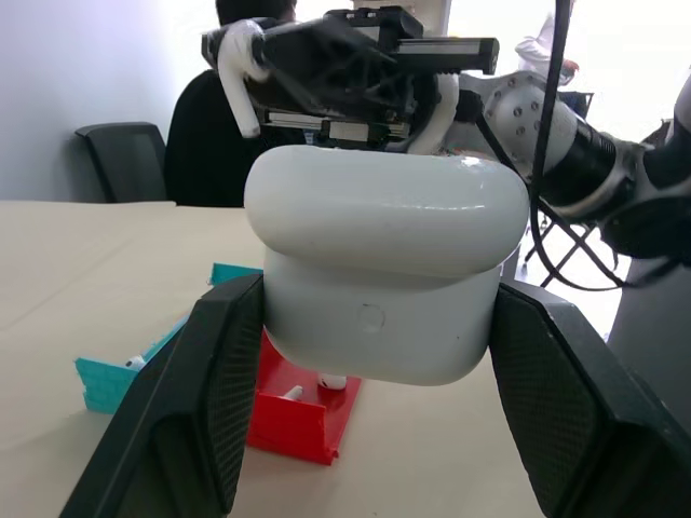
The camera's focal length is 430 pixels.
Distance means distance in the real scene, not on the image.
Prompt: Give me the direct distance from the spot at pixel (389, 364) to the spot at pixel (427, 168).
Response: 4.1cm

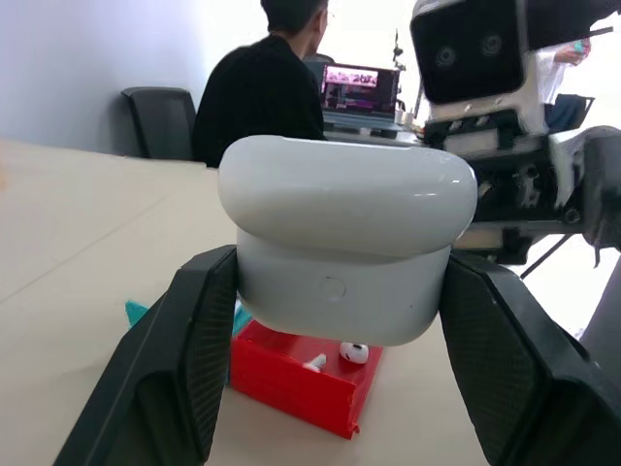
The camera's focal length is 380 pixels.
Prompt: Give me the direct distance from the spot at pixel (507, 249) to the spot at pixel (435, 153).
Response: 9.2cm

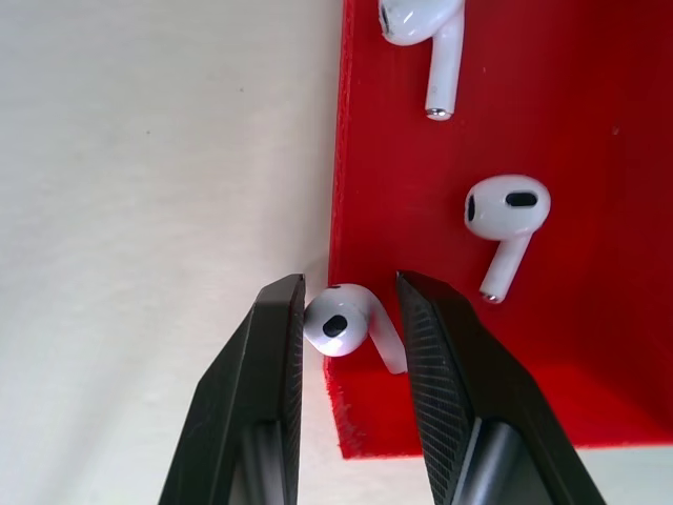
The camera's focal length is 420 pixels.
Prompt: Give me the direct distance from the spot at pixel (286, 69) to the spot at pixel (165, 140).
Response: 3.6cm

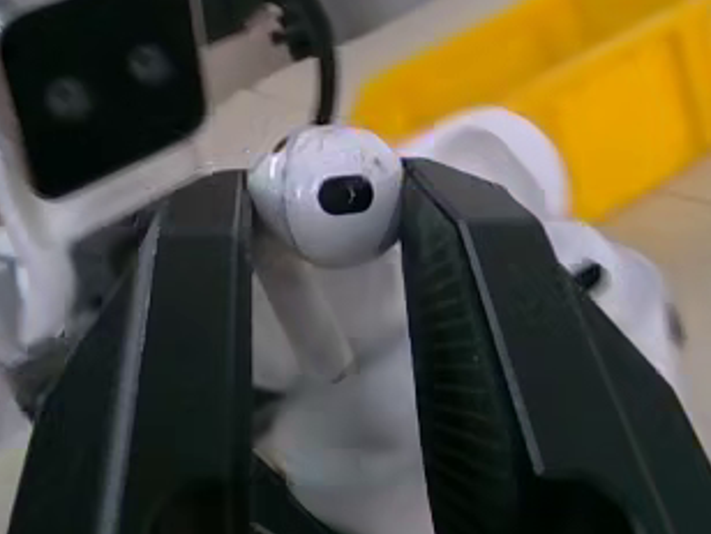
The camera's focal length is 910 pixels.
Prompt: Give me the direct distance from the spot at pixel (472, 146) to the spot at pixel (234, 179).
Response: 4.7cm

